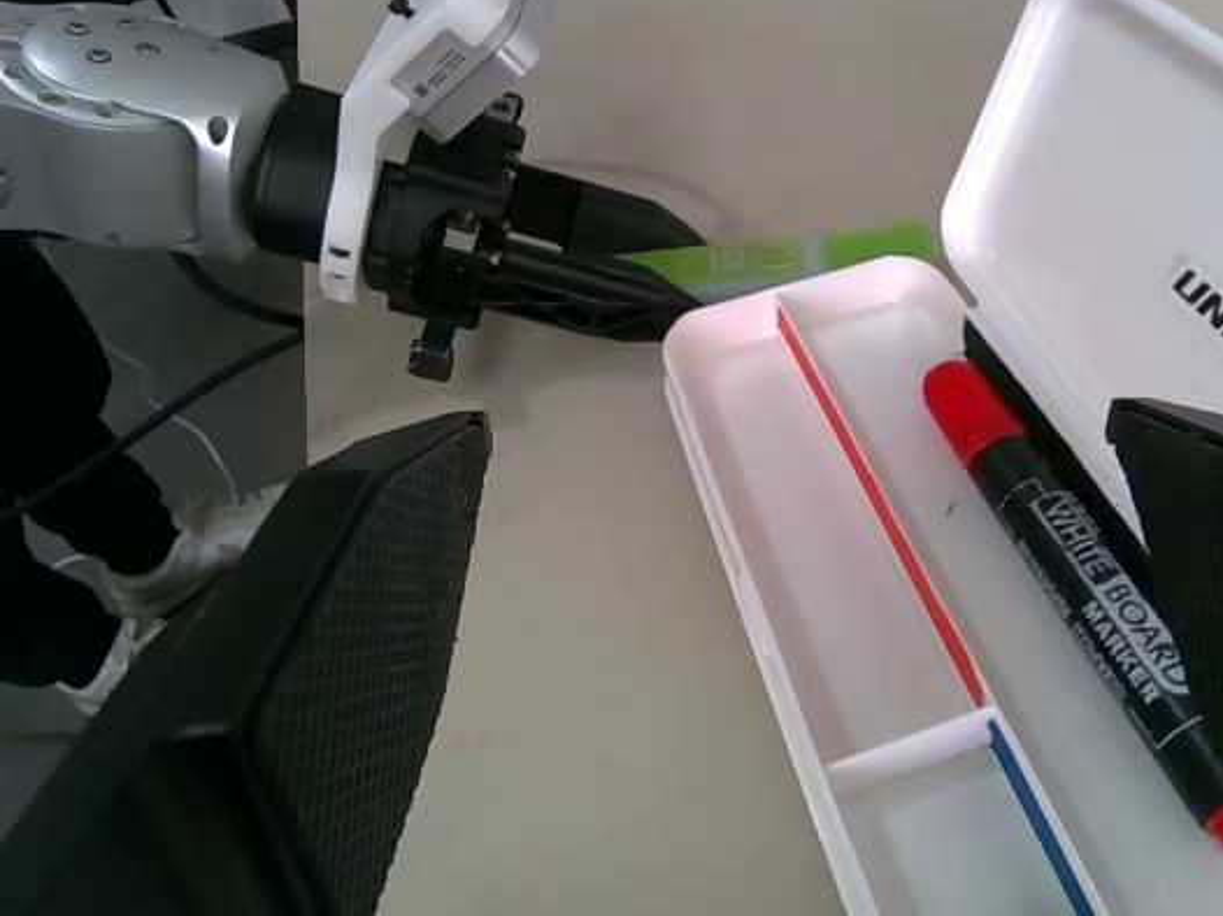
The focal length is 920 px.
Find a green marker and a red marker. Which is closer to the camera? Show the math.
Green marker: at (714, 275), depth ≈ 30.0 cm
Red marker: at (1112, 624), depth ≈ 18.9 cm
Depths: 18.9 < 30.0
Closer: red marker
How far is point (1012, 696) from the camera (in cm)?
19.7
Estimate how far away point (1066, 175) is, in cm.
22.1
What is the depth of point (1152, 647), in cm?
18.3
